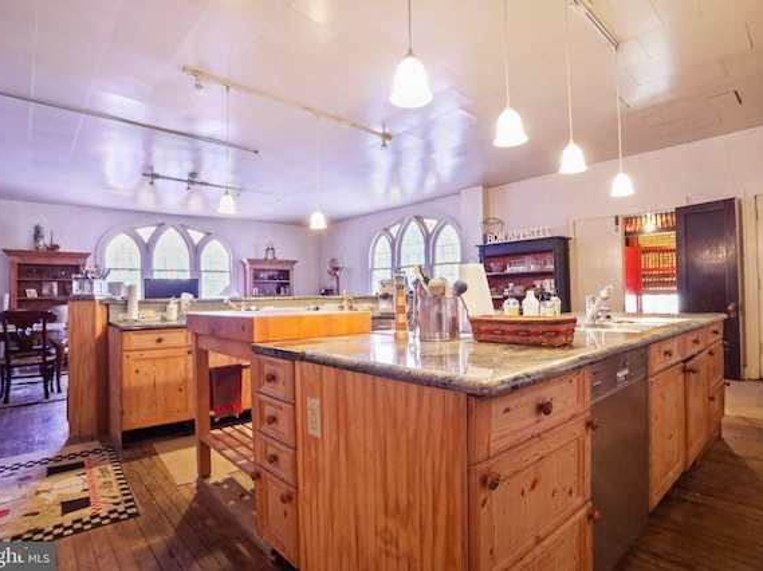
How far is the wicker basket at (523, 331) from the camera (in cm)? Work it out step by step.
Endpoints: (471, 330), (575, 330)
Actual size ~ 38.0 cm
Size in pixels = 575 - 471 = 104 px
Focal length ~ 420 px
Distance = focal length * actual size / size in pixels = 420 * 38.0 / 104 = 153.5 cm
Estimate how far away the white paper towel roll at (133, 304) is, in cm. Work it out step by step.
Endpoints: (132, 284), (132, 320)
Actual size ~ 30.9 cm
Size in pixels = 320 - 284 = 36 px
Distance = focal length * actual size / size in pixels = 420 * 30.9 / 36 = 360.5 cm
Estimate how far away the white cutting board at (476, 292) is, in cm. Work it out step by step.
Endpoints: (469, 262), (481, 315)
Actual size ~ 26.8 cm
Size in pixels = sqrt((481 - 469)**2 + (315 - 262)**2) = 54 px
Distance = focal length * actual size / size in pixels = 420 * 26.8 / 54 = 208.4 cm
